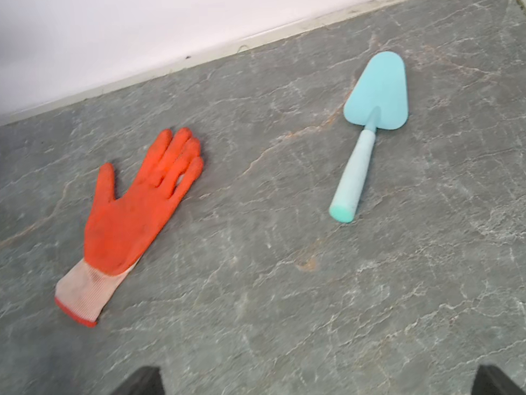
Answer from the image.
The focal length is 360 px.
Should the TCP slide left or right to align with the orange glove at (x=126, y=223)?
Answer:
Looks like left.
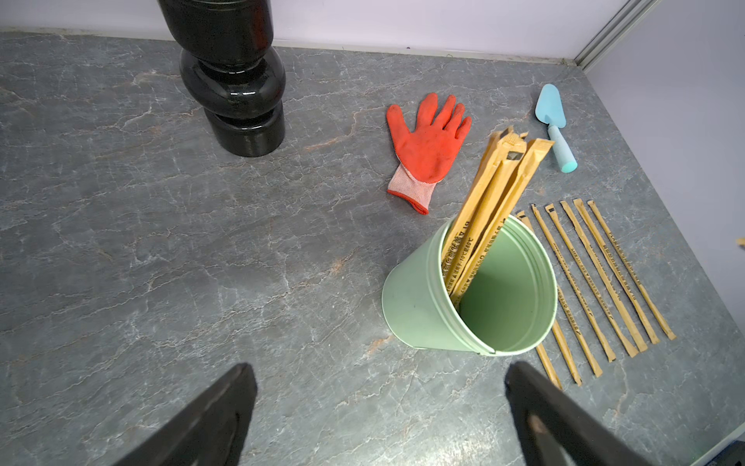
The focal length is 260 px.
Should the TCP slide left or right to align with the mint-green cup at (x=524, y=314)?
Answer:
Looks like right.
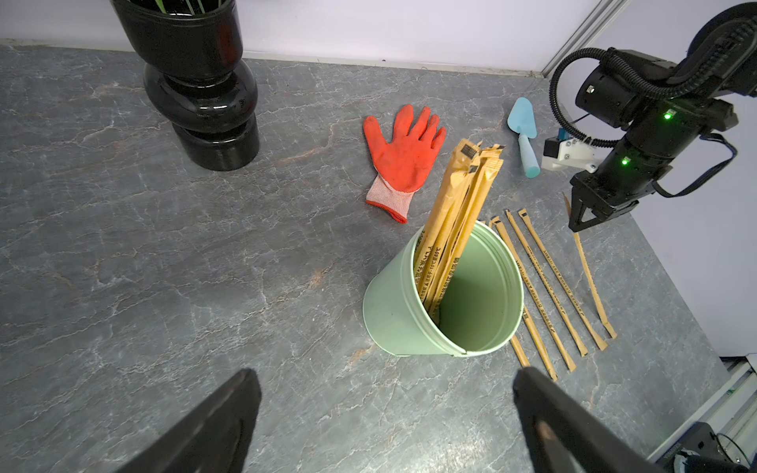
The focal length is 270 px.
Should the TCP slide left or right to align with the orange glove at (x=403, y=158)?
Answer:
Looks like right.
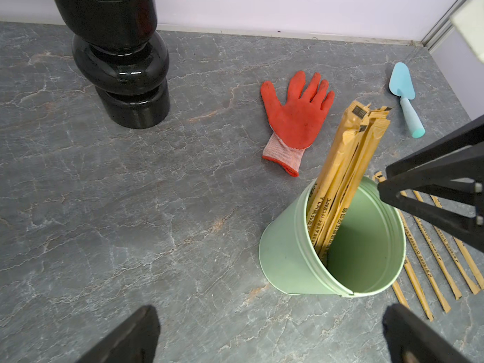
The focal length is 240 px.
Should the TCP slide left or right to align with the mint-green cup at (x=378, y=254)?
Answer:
Looks like right.
